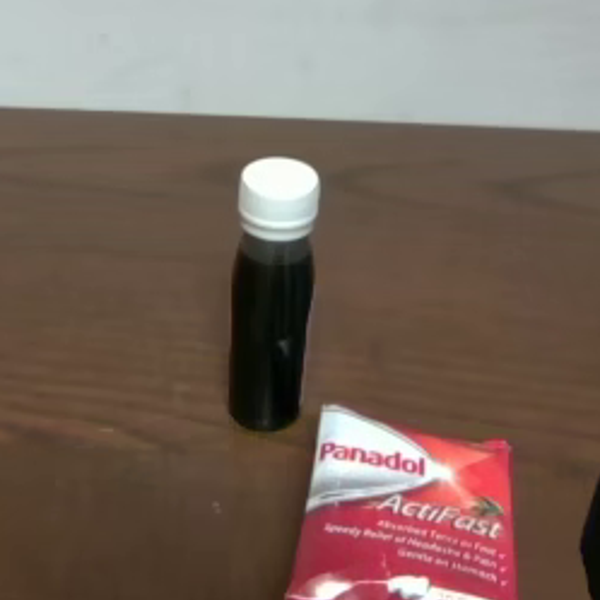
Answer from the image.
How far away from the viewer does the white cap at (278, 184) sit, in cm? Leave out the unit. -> 28.7
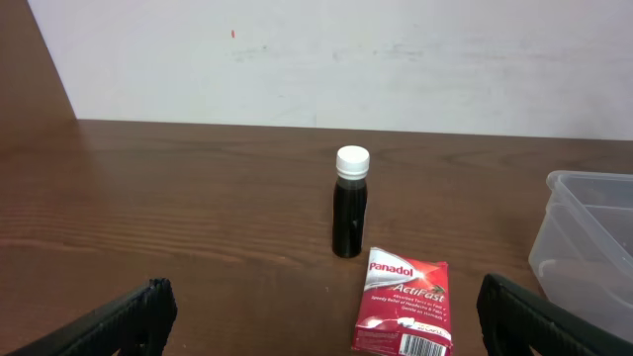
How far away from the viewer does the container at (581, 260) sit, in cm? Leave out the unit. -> 24.9
